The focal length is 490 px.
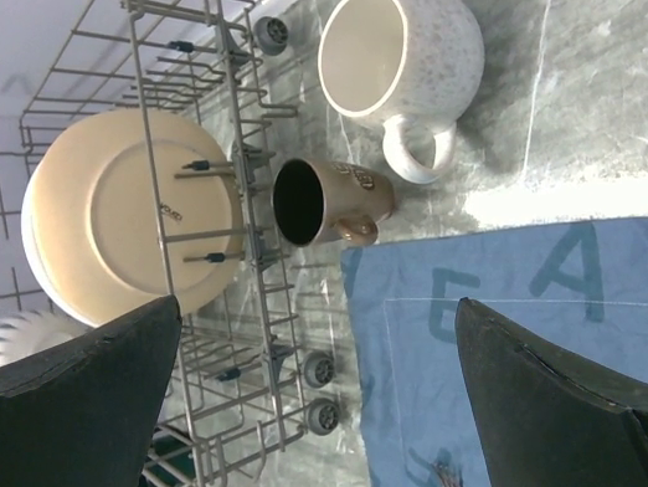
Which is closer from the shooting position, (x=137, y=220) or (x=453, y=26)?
(x=453, y=26)

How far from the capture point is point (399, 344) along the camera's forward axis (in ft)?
1.354

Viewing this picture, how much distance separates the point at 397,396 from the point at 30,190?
346 mm

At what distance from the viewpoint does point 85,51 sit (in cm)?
60.7

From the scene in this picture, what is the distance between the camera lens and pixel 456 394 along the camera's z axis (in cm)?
37.0

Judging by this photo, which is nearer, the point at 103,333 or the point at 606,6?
the point at 103,333

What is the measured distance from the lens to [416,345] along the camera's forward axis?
1.305 ft

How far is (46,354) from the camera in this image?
99 millimetres

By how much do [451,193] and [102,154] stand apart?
0.914 ft

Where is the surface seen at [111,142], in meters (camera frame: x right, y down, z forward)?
(-0.175, -0.083, 0.402)

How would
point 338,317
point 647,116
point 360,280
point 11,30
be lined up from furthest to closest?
1. point 11,30
2. point 338,317
3. point 360,280
4. point 647,116

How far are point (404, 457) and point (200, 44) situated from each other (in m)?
0.518

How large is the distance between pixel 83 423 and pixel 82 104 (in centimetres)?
80.7

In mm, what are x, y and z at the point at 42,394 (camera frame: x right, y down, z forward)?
(-48, 26, 83)

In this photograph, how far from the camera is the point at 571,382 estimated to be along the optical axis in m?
0.082

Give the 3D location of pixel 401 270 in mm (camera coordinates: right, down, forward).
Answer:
(64, 22, 402)

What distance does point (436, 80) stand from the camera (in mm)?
288

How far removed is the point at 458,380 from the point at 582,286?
0.401 feet

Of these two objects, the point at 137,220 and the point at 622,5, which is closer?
the point at 622,5

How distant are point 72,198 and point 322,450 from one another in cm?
35.1

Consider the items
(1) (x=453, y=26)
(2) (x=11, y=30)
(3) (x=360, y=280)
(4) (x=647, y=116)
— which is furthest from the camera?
(2) (x=11, y=30)

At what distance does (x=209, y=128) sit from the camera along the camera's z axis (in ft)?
2.053

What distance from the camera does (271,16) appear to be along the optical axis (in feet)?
1.670
